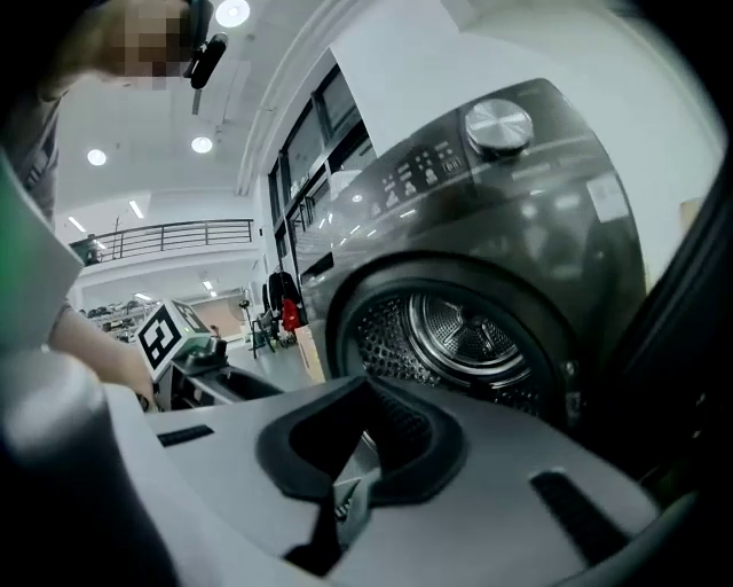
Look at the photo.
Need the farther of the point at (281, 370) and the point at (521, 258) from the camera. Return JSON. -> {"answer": "point at (281, 370)"}
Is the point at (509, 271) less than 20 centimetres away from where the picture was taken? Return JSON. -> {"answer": true}
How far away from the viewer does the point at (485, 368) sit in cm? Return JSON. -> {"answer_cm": 55.0}
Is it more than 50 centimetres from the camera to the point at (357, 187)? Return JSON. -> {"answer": false}
